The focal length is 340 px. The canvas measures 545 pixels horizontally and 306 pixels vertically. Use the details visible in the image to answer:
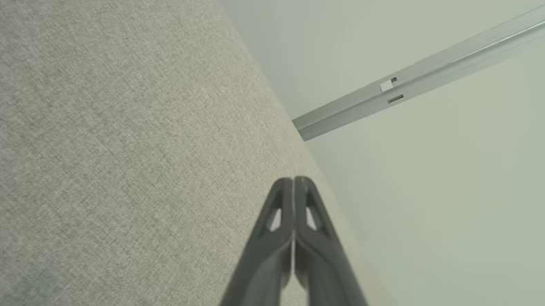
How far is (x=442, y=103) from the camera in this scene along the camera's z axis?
0.710 metres

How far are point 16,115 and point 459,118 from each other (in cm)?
77.5

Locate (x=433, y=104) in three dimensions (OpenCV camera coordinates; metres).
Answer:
(0.351, -0.107, 0.717)

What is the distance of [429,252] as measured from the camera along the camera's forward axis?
92.1cm

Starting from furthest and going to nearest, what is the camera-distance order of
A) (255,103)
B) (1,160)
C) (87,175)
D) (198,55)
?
1. (255,103)
2. (198,55)
3. (87,175)
4. (1,160)

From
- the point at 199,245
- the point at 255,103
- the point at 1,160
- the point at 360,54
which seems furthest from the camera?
the point at 360,54

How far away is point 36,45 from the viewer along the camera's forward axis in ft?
0.554

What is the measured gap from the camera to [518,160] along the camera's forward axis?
73.1cm

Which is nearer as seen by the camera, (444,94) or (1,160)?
(1,160)

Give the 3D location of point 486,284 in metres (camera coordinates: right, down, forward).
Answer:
(0.629, 0.385, 0.932)

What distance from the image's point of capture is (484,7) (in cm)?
59.4

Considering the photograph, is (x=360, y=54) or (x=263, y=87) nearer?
(x=263, y=87)

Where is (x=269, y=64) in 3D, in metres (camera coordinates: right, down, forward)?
(-0.004, -0.196, 0.742)

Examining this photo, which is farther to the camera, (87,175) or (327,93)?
(327,93)

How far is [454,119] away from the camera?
72.1 centimetres

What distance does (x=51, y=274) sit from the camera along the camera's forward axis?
0.137 meters

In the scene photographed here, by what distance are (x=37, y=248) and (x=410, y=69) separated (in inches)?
27.64

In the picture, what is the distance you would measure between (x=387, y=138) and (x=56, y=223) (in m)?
0.738

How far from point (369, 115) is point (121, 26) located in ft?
2.055

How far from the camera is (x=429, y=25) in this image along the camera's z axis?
63.3cm

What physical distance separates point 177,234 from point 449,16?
2.119 feet

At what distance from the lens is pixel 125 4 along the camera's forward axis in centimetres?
23.8
